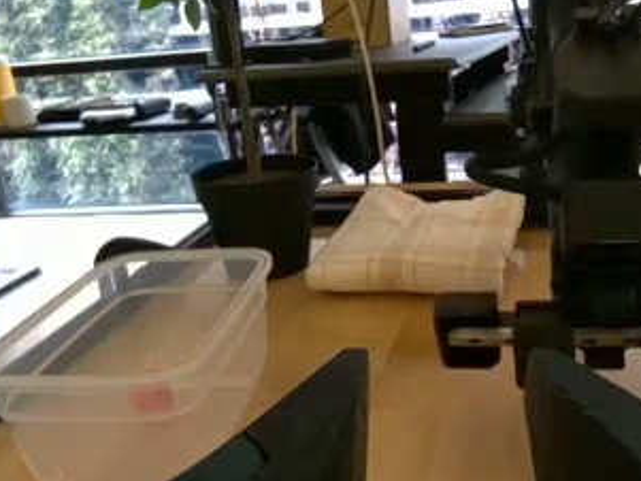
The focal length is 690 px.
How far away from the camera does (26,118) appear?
7.544 ft

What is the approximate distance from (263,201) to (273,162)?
92 millimetres

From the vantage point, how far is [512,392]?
1.412 ft

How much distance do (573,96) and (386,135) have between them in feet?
2.65

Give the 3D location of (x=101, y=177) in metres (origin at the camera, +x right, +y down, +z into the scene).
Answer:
(-1.089, -0.313, 3.591)

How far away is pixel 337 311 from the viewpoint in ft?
1.88

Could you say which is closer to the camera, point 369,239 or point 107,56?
point 369,239

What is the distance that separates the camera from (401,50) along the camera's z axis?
47.57 inches

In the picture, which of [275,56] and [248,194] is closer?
[248,194]

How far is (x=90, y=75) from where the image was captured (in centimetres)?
353.8

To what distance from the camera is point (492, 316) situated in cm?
36.4

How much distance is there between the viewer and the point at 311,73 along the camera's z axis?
1.14m

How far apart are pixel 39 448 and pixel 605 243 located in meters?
0.31

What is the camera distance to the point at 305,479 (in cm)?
6.4

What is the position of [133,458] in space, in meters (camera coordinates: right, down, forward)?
(-0.099, 0.116, 0.374)

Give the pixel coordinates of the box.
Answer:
[128,350]

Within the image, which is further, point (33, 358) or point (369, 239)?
point (369, 239)

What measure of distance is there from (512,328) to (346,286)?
24.2cm
